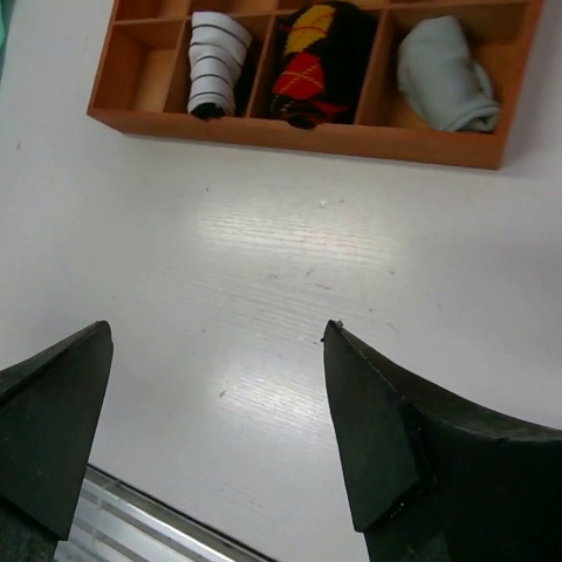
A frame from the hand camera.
For alignment with the wooden tray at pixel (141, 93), what lateral step should the arm take? A rough figure will do. Answer in a sentence. Answer: I need to move sideways to line up with the wooden tray, and the move is 88 millimeters to the left.
Please estimate how far the striped white sock lies ahead of the gripper tips along its pointing axis. A rough figure will do. Answer in a sentence. Answer: Ignoring sideways offset, the striped white sock is ahead of the fingertips along the approach axis by 295 millimeters.
How far forward must the end effector still travel before its fingertips come level with the wooden tray? A rough figure will do. Answer in a sentence. Answer: Measured along the approach axis, the fingertips are short of the wooden tray by 351 millimeters.
